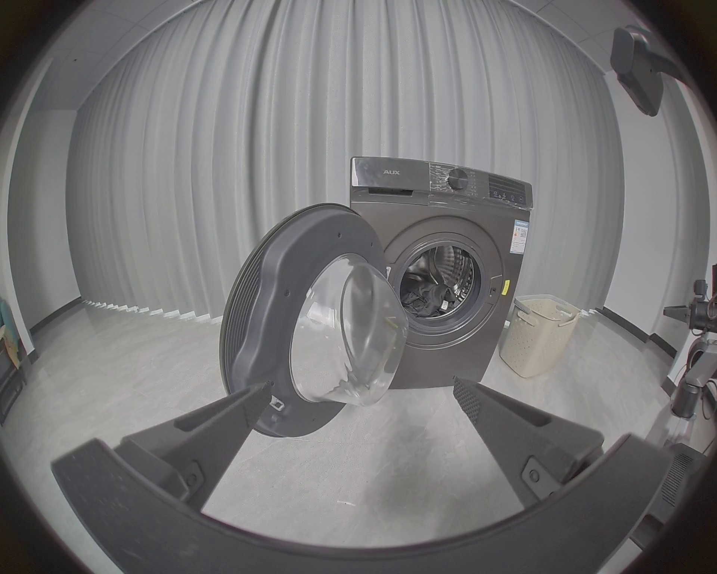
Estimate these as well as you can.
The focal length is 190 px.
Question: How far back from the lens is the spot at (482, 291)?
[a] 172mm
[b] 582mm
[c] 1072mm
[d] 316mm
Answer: [b] 582mm

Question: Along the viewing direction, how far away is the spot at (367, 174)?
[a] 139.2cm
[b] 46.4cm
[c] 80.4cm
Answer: [b] 46.4cm

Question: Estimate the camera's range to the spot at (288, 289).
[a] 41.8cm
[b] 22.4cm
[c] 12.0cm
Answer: [b] 22.4cm

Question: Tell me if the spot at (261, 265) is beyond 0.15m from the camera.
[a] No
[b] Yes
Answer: [b] Yes

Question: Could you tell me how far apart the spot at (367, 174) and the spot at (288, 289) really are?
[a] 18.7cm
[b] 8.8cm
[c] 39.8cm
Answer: [c] 39.8cm

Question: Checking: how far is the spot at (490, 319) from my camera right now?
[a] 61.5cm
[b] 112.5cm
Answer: [a] 61.5cm

